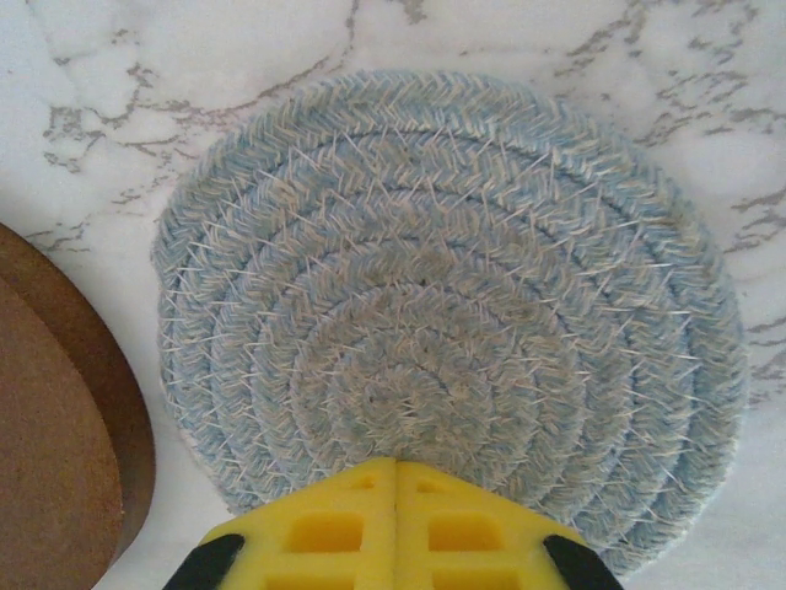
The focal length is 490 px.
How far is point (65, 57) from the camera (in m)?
0.084
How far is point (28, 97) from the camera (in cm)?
8.7
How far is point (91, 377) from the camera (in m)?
0.095
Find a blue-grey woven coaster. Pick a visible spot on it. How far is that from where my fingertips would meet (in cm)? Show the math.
Where the fingertips would meet: pixel (395, 485), depth: about 9.3 cm
Blue-grey woven coaster: pixel (448, 321), depth: about 8.2 cm
Ahead = object depth - fingertip depth = 8.2 - 9.3 = -1.1 cm
Right of the fingertips: about 0.9 cm
Down from the fingertips: about -3.2 cm
Distance = sqrt(ahead^2 + right^2 + down^2) = sqrt((-1.1)^2 + 0.9^2 + (-3.2)^2) = 3.5 cm
